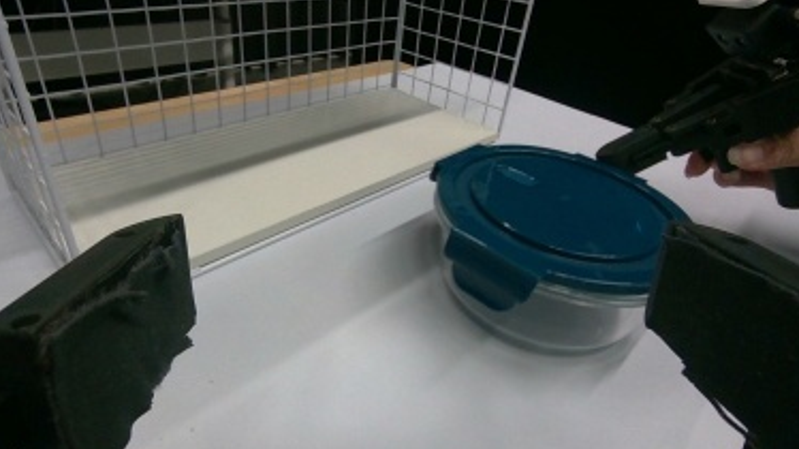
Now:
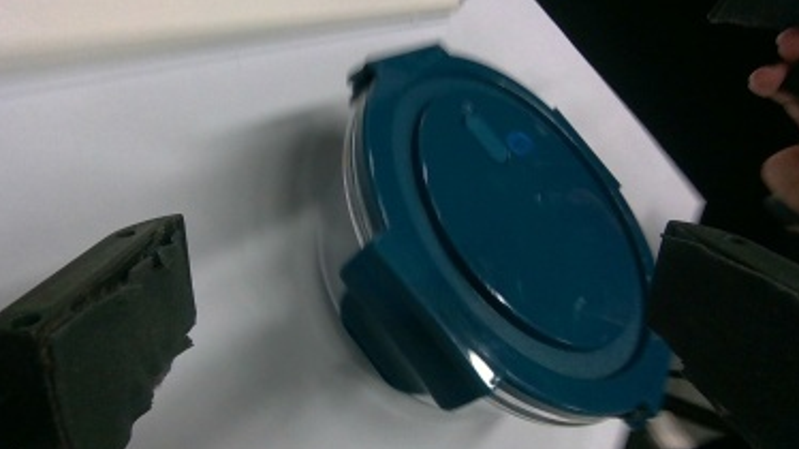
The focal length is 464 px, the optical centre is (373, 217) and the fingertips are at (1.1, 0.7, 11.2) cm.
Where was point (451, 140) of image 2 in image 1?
[495, 184]
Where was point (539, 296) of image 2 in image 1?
[581, 239]
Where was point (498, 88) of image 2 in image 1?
[522, 153]
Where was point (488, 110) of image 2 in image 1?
[516, 164]
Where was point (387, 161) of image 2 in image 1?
[458, 203]
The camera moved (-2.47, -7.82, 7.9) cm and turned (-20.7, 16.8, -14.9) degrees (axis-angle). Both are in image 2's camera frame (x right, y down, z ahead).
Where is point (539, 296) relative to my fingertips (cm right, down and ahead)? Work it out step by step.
In image 1: (581, 239)
Lens distortion: small
With the camera's turn undone = (581, 239) rotated by (20.7, -16.8, 14.9) degrees = (446, 107)
Disparity in y = 107 - 296 = -189 px
Pixels from centre = 107 - 217 = -110 px
Depth = (focal length * move down - pixels from centre * move ahead) / disparity = (464 * (-7.82) - (-110) * 7.9) / (-189) = (-3628.48 - (-869)) / (-189) = -2759.48 / (-189) = 14.6 cm
Right of the camera = (x - centre x) * depth / focal length = (539 - 373) * 14.6 / 464 = 5.2 cm
Down from the camera = (y - centre y) * depth / focal length = (296 - 217) * 14.6 / 464 = 2.5 cm
From the fingertips = (right, down, depth) - fingertips = (5.2, 2.5, 14.6) - (1.1, 0.7, 11.2) = (4.1, 1.8, 3.4) cm
Would the fingertips close on that exact spot? no
